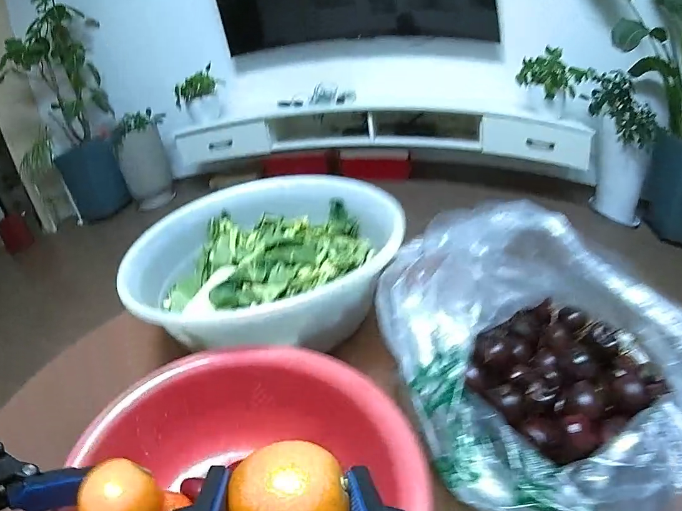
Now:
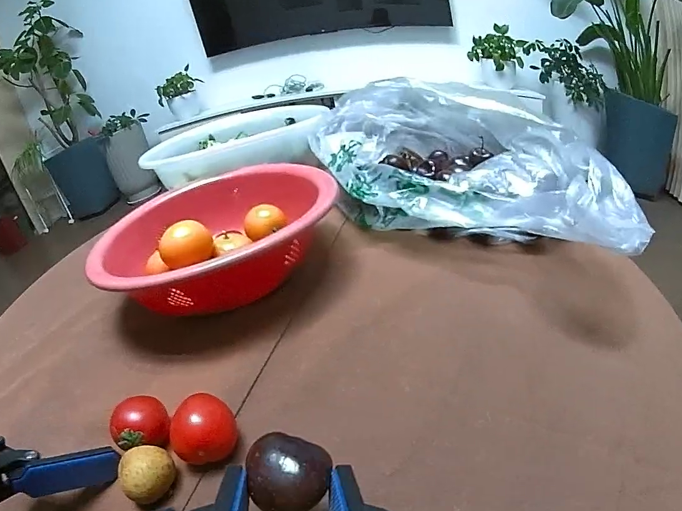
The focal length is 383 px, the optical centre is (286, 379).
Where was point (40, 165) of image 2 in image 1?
[50, 162]
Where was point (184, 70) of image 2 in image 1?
[205, 70]
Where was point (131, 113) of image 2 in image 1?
[146, 112]
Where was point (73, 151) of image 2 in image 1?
[84, 150]
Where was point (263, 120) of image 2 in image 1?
[297, 196]
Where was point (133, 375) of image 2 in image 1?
out of view
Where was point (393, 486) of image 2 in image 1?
out of view
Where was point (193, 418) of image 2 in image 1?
out of view
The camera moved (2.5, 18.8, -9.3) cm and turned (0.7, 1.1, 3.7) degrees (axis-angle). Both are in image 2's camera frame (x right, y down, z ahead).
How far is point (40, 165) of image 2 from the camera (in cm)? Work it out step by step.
Same point in image 1: (50, 162)
Lens distortion: too large to triangulate
Estimated depth ≈ 203.7 cm
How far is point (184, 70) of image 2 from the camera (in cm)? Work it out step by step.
Same point in image 1: (205, 70)
Lens distortion: too large to triangulate
Estimated depth ≈ 163.5 cm
